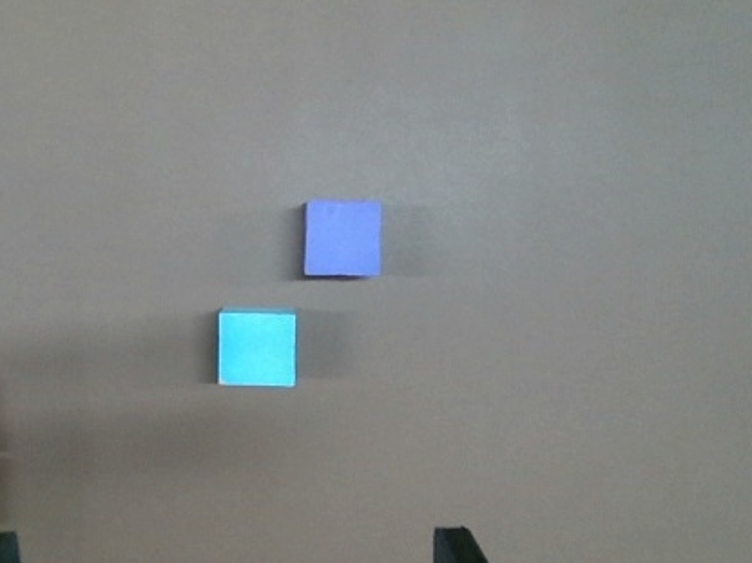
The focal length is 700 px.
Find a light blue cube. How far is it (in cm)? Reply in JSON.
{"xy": [258, 337], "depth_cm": 55.9}
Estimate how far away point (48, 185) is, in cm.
61.3
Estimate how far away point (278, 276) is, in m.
0.61
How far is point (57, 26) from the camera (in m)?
0.60
